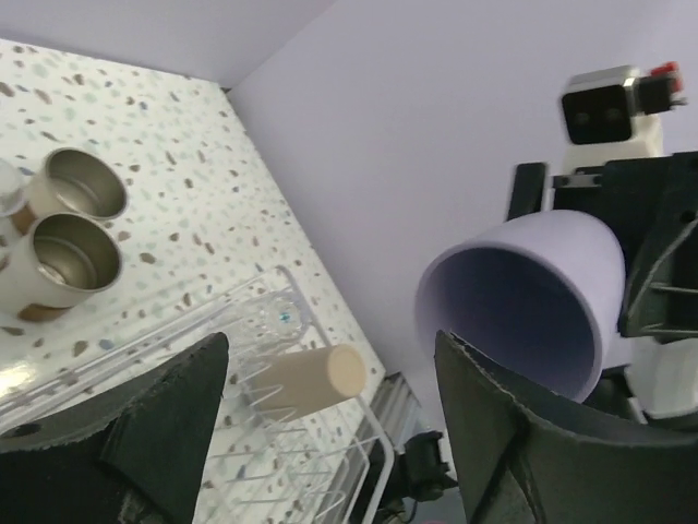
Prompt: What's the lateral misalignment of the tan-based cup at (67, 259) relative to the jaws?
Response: Left: 26.5 centimetres

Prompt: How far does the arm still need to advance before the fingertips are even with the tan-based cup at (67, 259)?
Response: 19.2 centimetres

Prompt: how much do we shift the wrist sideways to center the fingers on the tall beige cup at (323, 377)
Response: Left: 2.6 centimetres

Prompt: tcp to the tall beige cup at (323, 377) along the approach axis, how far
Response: 13.8 centimetres

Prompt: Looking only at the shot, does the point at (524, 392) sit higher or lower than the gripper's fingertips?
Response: Lower

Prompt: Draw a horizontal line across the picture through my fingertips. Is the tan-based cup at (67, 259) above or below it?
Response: Above

